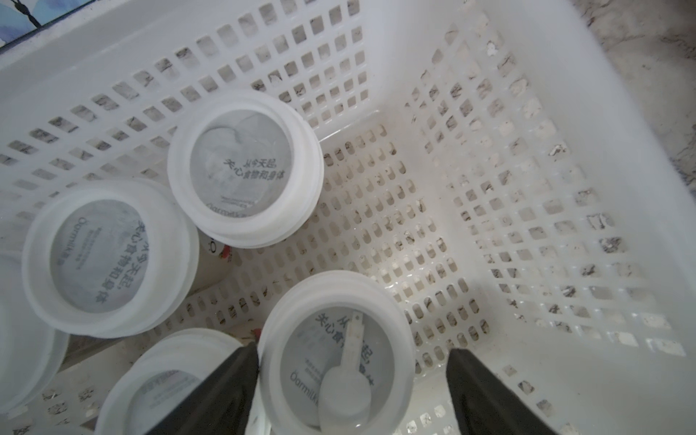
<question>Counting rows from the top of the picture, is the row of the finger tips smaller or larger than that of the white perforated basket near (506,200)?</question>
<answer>larger</answer>
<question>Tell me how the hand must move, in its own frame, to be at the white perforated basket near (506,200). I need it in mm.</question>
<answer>81 millimeters to the right, then 40 millimeters up, then 56 millimeters forward</answer>
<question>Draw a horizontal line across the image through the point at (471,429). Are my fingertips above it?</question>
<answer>yes</answer>
